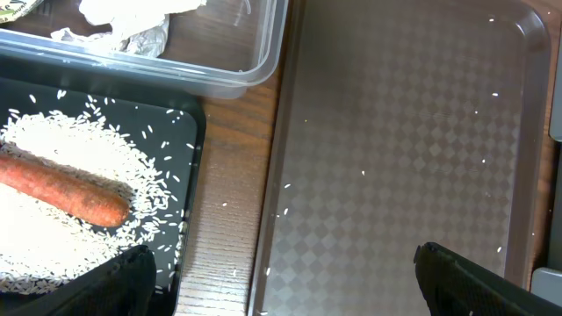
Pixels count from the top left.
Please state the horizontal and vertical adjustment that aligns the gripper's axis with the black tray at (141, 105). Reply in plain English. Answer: To aim the arm at the black tray at (141, 105), jog it 122 mm left and 5 mm up.
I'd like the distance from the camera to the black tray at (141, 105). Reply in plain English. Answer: The distance from the camera to the black tray at (141, 105) is 245 mm.
